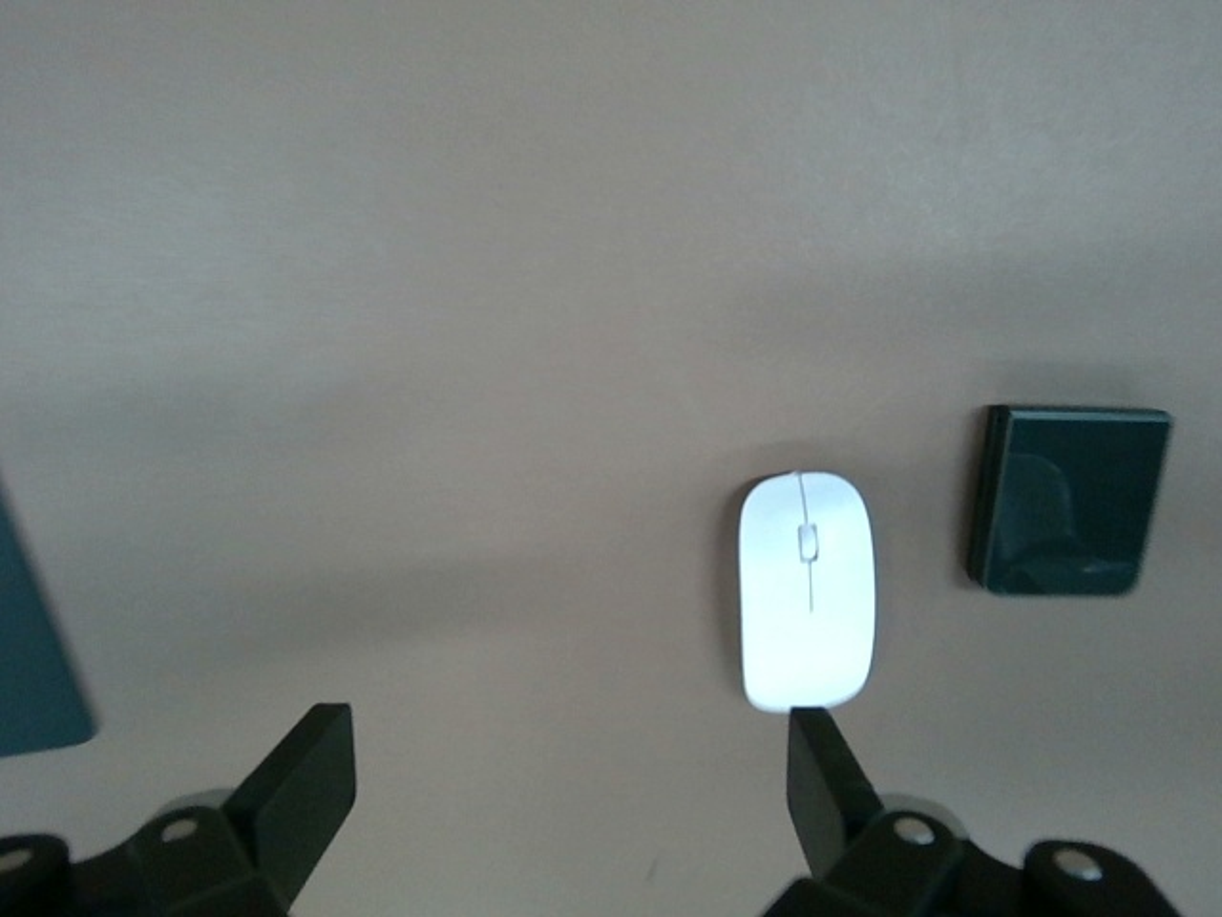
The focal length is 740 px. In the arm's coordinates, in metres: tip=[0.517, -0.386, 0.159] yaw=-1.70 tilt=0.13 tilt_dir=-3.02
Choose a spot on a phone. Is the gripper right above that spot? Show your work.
Phone: pixel (1066, 497)
Where the gripper would land: (580, 527)
Error right in the image: about 0.210 m
Error up in the image: about 0.010 m
Image right, in the arm's axes = (cos(yaw), sin(yaw)) = (cos(-1.70), sin(-1.70)) = (-0.129, -0.992)
Image up, in the arm's axes = (-sin(yaw), cos(yaw)) = (0.992, -0.129)
Move = error right * image right + error up * image up = 0.210 * (-0.129, -0.992) + 0.010 * (0.992, -0.129) = (-0.017, -0.210) m
Target = tip + move = (0.517, -0.386) + (-0.017, -0.210) = (0.500, -0.596) m
Length of the move = sqrt((-0.017)^2 + (-0.210)^2) = 0.211 m
Lined up (within 0.02 m)? 0.211 >= 0.02, so no
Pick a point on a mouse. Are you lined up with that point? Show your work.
Mouse: pixel (808, 589)
Where the gripper would land: (580, 527)
Error right in the image: about 0.095 m
Error up in the image: about -0.023 m
Image right, in the arm's axes = (cos(yaw), sin(yaw)) = (cos(-1.70), sin(-1.70)) = (-0.129, -0.992)
Image up, in the arm's axes = (-sin(yaw), cos(yaw)) = (0.992, -0.129)
Move = error right * image right + error up * image up = 0.095 * (-0.129, -0.992) + (-0.023) * (0.992, -0.129) = (-0.035, -0.091) m
Target = tip + move = (0.517, -0.386) + (-0.035, -0.091) = (0.482, -0.477) m
Length of the move = sqrt((-0.035)^2 + (-0.091)^2) = 0.097 m
Lined up (within 0.02 m)? 0.097 >= 0.02, so no
